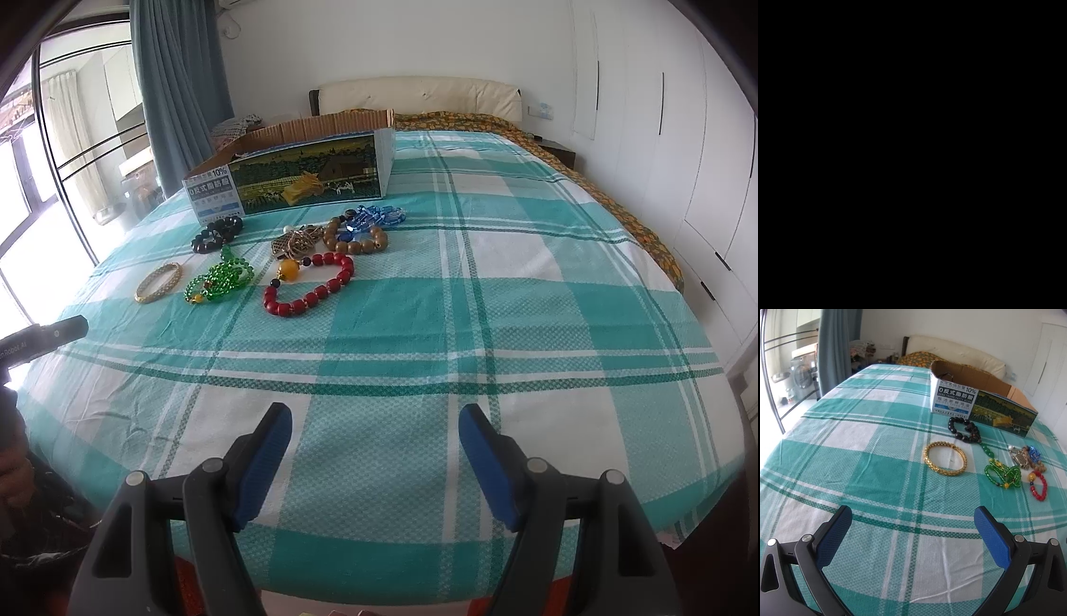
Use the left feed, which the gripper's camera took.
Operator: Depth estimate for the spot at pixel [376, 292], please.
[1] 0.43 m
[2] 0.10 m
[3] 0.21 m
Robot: 3
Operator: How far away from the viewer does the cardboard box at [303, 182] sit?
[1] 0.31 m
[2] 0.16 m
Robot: 1
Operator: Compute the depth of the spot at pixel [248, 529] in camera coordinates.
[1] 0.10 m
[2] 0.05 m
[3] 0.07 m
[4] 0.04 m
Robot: 1
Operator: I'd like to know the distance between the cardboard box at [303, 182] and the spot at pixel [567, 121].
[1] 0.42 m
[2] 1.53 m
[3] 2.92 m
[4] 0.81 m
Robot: 3
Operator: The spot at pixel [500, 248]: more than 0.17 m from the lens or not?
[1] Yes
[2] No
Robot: 1
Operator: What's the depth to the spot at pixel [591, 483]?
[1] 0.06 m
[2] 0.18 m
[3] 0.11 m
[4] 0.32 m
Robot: 1
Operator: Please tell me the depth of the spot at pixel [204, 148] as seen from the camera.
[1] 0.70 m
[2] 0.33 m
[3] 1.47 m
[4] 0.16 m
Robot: 3
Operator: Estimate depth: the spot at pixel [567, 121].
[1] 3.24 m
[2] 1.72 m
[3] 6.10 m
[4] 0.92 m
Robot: 2
